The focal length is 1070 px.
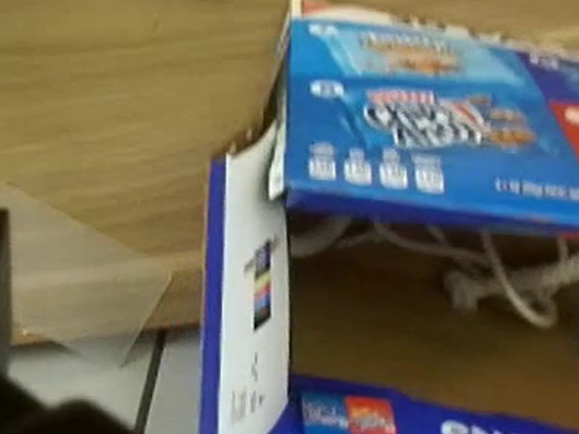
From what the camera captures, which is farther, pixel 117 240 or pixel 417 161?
pixel 117 240

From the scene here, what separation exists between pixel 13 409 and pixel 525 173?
38.5cm

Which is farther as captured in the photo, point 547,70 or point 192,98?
point 192,98

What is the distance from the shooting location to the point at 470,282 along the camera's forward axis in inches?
27.42

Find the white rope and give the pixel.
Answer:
[474,288]

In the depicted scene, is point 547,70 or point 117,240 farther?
point 117,240

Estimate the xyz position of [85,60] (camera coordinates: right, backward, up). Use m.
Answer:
(-0.127, -0.656, 0.097)

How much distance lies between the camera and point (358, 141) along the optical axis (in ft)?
1.539

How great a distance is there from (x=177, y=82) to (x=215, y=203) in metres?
0.237

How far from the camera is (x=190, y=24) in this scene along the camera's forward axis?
0.643 meters

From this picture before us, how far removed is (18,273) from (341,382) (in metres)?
0.261

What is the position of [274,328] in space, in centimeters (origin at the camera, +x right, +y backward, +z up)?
(-0.9, -51.4, -5.1)

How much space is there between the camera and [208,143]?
0.680 meters

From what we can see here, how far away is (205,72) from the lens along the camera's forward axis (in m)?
0.658

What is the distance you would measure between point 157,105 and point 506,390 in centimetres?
25.8

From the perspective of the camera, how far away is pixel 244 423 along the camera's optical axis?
1.686 ft

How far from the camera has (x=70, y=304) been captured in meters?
0.738

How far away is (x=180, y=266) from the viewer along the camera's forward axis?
0.721 m
